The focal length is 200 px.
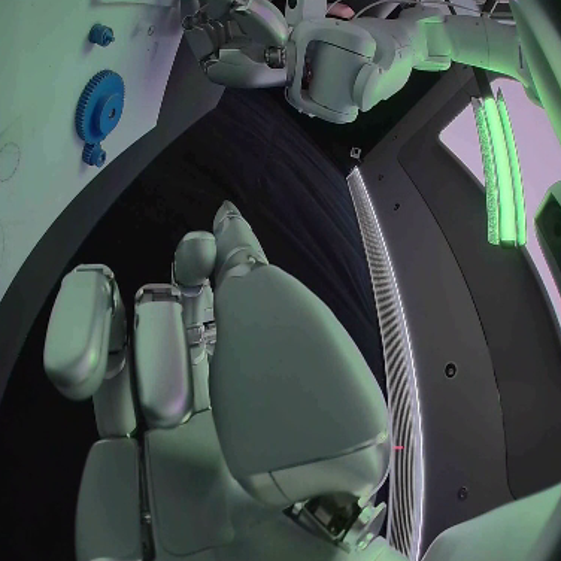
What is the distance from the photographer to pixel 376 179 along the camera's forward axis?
2.474 meters

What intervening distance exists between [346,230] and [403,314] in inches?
33.03

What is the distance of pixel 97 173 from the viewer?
0.179m

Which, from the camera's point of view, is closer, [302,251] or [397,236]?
[302,251]

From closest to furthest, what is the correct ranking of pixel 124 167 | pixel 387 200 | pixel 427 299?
pixel 124 167
pixel 427 299
pixel 387 200

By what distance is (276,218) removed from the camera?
1105 millimetres

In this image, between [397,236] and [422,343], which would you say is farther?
[397,236]

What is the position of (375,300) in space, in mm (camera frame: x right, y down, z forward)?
(918, 150, 1847)

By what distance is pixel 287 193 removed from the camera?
51.95 inches

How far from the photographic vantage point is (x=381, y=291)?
6.016 feet

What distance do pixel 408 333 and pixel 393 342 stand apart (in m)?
0.138

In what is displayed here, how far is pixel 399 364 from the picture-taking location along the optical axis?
1.415 meters

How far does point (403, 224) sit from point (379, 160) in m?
1.108

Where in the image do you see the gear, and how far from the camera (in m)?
[99, 105], 0.105 m

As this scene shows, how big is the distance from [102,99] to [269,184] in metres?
1.144

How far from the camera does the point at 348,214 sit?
2292mm

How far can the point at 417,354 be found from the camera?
1.347 metres

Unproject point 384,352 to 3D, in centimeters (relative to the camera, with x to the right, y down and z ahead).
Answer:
(88.5, 47.4, 155.6)
